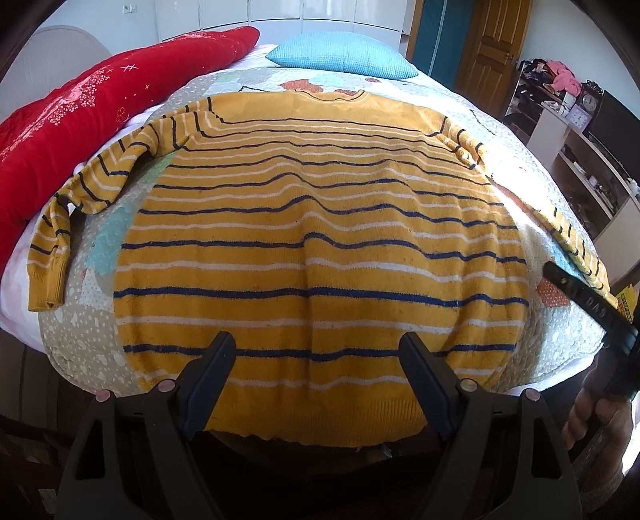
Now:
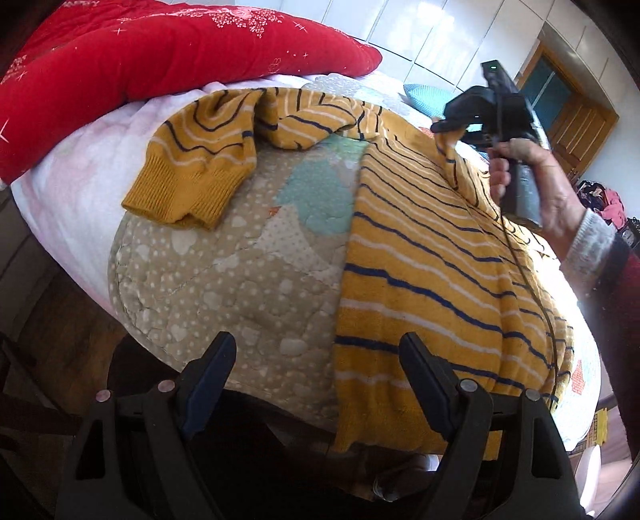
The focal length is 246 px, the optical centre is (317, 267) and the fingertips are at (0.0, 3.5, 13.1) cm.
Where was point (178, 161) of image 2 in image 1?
[47, 264]
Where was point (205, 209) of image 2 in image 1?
[53, 295]
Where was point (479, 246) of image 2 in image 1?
[282, 192]
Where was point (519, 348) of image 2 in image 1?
[319, 308]
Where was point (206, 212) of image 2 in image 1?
[52, 298]
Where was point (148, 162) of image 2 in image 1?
[30, 279]
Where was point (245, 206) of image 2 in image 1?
[74, 278]
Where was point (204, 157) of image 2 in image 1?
[53, 255]
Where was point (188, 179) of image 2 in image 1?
[48, 277]
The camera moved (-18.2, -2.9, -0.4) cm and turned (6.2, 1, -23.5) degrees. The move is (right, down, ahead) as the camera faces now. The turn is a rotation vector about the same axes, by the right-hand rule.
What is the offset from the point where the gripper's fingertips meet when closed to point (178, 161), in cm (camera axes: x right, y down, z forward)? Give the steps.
Same point in image 1: (47, 264)
Lens distortion: too large to triangulate
Depth ≈ 14.5 cm
Right of the camera ≈ -10.0 cm
Down from the camera ≈ -7.6 cm
Offset = (right, down, depth) − fingertips = (-10.0, -7.6, 14.5) − (0.0, 3.5, 13.1) = (-10.0, -11.1, 1.4) cm
Between the fingers? no
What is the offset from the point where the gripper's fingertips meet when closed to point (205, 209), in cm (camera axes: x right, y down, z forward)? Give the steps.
Same point in image 1: (53, 295)
Lens distortion: too large to triangulate
Depth ≈ 13.0 cm
Right of the camera ≈ -6.5 cm
Down from the camera ≈ -3.3 cm
Offset = (right, down, depth) − fingertips = (-6.5, -3.3, 13.0) − (0.0, 3.5, 13.1) = (-6.5, -6.8, -0.1) cm
Between the fingers? no
